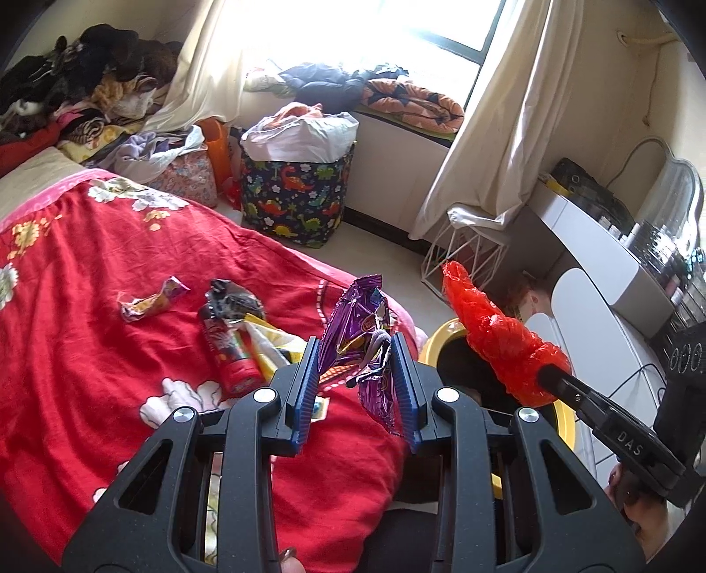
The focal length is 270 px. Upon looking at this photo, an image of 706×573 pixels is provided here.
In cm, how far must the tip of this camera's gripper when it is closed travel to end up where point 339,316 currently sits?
1.8

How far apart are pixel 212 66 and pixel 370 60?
3.143ft

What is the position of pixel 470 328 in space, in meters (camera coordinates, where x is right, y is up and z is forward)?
(0.088, -0.036, 0.189)

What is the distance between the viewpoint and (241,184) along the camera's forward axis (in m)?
1.19

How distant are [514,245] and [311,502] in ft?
4.99

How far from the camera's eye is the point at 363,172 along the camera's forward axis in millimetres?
1402

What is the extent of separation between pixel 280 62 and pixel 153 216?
171.5 cm

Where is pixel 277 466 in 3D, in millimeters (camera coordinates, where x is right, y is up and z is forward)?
(-58, -142, 167)

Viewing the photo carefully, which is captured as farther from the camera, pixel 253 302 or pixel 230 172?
pixel 230 172

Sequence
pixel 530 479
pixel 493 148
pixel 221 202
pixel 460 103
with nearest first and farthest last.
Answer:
pixel 530 479 → pixel 493 148 → pixel 460 103 → pixel 221 202

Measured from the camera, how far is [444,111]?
1.14 metres

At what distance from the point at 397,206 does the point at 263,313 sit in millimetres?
1328

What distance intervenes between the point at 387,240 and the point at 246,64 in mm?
1399

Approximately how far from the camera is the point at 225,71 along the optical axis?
1.11 meters

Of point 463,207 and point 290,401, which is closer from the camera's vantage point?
point 290,401

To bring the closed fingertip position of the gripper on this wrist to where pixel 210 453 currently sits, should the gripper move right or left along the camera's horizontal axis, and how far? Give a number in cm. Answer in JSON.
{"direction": "left", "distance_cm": 4.3}

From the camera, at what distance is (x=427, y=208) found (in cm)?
123.7

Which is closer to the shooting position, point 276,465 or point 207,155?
point 276,465

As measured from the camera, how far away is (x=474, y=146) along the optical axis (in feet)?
3.43

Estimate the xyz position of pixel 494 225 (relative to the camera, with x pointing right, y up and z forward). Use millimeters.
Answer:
(615, 237, 1048)

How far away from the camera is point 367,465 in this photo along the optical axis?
20.0 centimetres

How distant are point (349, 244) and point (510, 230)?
832mm

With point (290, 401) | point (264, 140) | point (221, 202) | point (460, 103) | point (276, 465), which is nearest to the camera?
point (290, 401)

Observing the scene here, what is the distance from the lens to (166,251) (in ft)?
0.95

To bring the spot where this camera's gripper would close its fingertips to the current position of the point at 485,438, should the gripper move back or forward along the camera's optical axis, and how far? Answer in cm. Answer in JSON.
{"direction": "back", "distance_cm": 7.5}

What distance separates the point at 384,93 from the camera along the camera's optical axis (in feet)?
3.85

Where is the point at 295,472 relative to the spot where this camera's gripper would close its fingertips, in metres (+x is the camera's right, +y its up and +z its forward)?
(-0.044, -0.115, 0.039)
